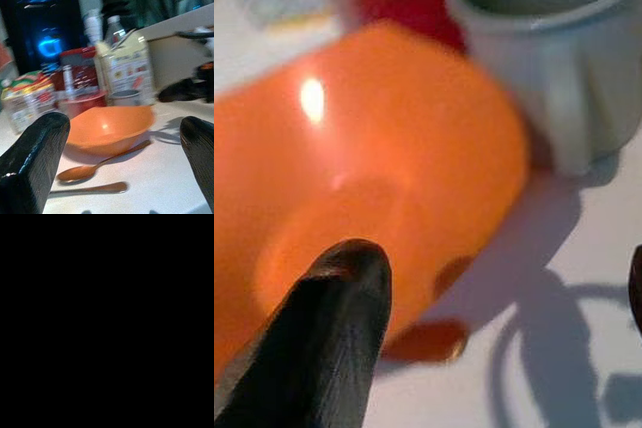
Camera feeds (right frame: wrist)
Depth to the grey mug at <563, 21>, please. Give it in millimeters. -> 172
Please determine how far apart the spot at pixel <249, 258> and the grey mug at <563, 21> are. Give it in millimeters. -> 184
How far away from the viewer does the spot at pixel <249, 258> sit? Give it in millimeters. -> 249
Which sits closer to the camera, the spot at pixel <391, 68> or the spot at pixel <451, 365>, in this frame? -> spot at pixel <451, 365>
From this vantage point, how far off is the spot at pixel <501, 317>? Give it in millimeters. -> 192
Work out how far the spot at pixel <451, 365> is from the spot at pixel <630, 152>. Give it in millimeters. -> 132
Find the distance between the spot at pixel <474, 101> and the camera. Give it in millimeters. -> 200
